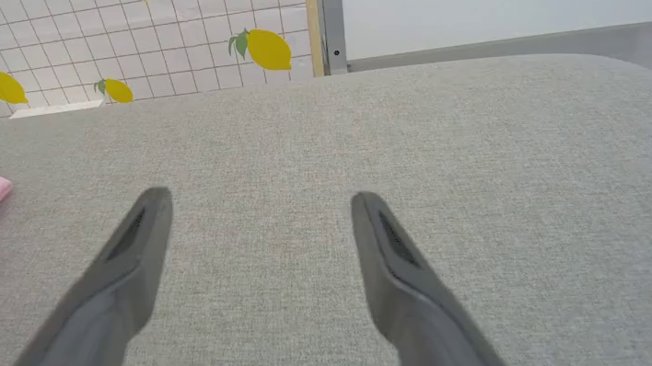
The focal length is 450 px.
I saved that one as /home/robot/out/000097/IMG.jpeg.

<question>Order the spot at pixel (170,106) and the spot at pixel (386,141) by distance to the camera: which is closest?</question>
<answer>The spot at pixel (386,141).</answer>
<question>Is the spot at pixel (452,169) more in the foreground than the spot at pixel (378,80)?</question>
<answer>Yep.</answer>
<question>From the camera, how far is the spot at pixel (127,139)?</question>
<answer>12.5 inches.</answer>
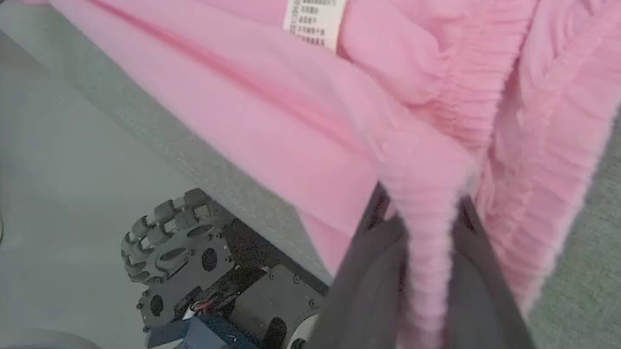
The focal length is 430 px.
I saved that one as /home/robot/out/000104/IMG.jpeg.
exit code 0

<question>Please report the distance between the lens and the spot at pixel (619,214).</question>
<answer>4.0 inches.</answer>
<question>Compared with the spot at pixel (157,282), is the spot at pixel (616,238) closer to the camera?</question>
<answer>Yep.</answer>
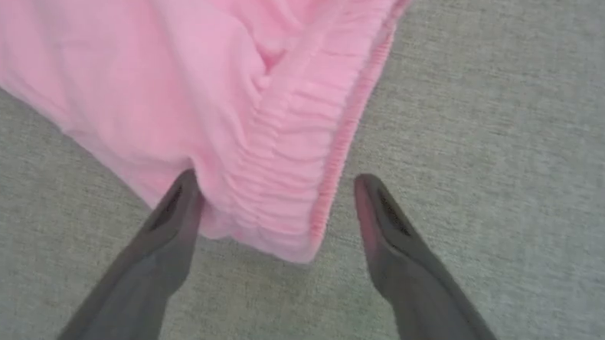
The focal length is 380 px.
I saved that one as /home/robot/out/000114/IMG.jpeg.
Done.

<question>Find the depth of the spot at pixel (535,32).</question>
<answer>5.6 inches.</answer>
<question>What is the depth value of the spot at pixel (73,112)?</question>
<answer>5.3 inches.</answer>
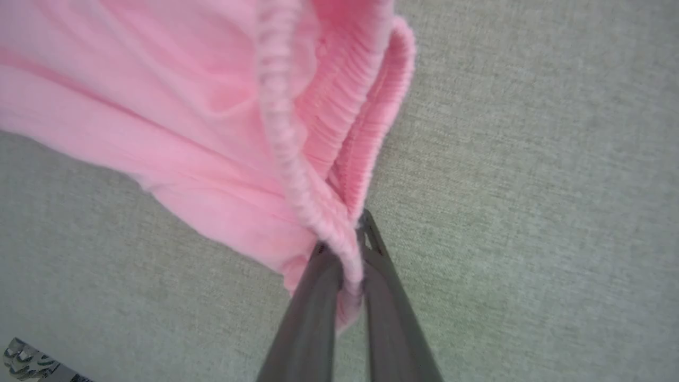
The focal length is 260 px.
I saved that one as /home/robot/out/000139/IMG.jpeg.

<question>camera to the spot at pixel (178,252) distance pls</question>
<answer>5.0 inches.</answer>
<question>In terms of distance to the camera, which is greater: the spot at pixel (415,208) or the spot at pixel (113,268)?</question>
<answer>The spot at pixel (113,268).</answer>
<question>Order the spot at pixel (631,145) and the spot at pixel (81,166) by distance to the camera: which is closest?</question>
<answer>The spot at pixel (631,145).</answer>
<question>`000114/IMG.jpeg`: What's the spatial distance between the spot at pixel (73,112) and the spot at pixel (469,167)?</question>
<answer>5.8 inches.</answer>
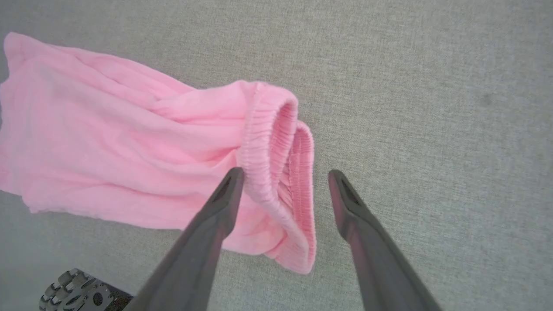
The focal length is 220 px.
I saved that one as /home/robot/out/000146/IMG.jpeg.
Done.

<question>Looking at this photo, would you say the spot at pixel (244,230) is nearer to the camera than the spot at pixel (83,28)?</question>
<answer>Yep.</answer>
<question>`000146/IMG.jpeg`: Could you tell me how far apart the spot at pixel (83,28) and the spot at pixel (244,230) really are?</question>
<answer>10.1 inches.</answer>
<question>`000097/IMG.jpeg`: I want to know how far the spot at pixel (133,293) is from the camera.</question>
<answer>3.1 inches.</answer>
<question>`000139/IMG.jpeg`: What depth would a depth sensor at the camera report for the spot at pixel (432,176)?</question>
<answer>4.1 inches.</answer>
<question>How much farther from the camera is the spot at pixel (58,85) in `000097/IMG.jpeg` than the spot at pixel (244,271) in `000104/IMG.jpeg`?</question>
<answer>11.3 inches.</answer>
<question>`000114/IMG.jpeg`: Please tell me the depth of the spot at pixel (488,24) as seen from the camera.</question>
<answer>5.6 inches.</answer>
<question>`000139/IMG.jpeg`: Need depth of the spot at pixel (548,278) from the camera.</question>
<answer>3.8 inches.</answer>
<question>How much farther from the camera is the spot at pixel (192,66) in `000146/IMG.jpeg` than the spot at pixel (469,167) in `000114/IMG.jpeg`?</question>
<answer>1.4 inches.</answer>
